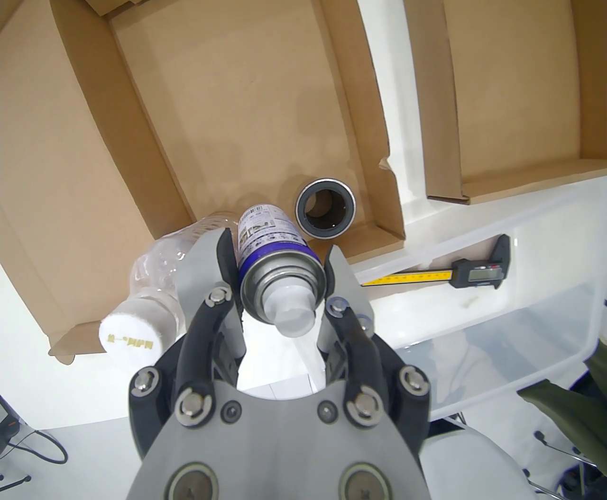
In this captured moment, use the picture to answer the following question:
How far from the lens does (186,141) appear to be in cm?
23.6

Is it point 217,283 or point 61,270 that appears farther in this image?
point 61,270

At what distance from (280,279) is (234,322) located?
2.8cm

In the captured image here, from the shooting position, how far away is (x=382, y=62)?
0.705 ft

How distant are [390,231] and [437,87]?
133 millimetres

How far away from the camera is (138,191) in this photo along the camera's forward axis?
200 millimetres

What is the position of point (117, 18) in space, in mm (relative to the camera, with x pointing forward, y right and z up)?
(197, -168, 232)

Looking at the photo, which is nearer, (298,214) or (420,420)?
(420,420)

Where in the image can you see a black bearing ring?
(326,208)

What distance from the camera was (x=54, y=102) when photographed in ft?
0.570

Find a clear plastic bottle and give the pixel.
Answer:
[141, 308]

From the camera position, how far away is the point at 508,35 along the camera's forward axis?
201 mm

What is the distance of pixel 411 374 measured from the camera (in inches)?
2.91

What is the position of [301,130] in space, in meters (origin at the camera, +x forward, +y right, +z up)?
(0.232, 0.014, 0.126)

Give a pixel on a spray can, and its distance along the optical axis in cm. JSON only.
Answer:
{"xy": [272, 236], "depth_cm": 12.2}

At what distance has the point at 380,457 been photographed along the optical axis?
0.168ft

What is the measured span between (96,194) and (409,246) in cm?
28.5

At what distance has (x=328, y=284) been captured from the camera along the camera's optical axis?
114 millimetres

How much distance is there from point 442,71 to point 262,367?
0.393 m
